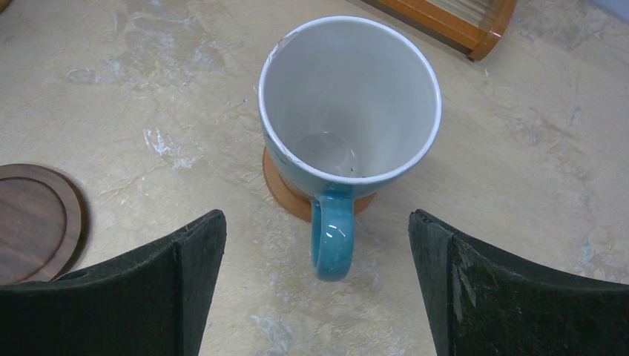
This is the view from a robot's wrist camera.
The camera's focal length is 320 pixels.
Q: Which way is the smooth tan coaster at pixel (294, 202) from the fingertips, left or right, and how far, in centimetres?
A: Left: 1.7 cm.
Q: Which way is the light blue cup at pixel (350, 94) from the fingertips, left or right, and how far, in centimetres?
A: Right: 1.9 cm.
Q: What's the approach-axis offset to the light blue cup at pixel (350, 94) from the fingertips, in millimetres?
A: 79 mm.
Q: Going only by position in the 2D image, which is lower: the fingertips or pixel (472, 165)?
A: The fingertips.
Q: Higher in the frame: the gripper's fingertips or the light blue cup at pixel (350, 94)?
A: The light blue cup at pixel (350, 94).
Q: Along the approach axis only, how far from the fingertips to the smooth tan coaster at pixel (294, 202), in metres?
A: 0.051 m.
